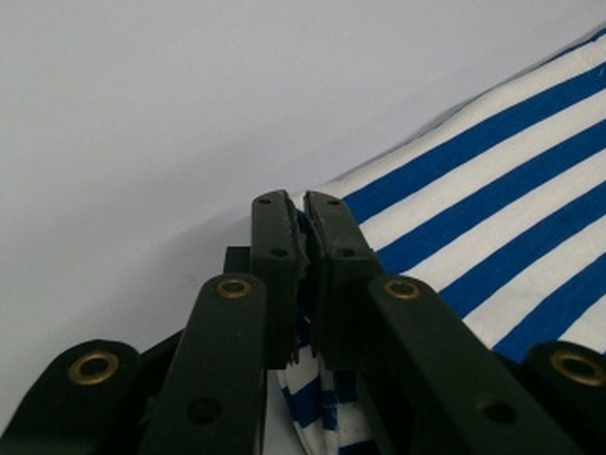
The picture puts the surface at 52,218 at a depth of 11.0 cm.
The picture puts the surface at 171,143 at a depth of 13.0 cm.
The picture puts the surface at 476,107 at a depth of 15.3 cm.
